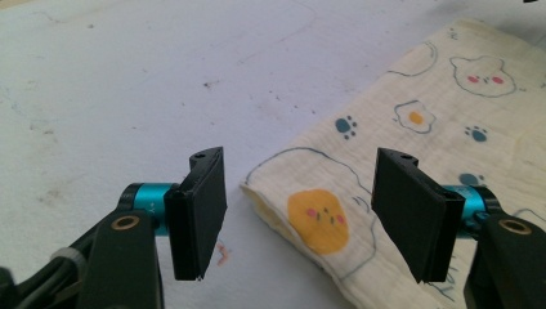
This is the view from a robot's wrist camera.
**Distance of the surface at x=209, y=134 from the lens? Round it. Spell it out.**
Nineteen centimetres.

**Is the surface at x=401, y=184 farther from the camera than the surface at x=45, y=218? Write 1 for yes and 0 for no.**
0

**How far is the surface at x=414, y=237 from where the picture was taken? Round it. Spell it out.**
Eight centimetres.

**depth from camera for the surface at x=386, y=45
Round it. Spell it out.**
Twenty-seven centimetres.

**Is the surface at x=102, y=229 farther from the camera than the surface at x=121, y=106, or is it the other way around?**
The surface at x=121, y=106.

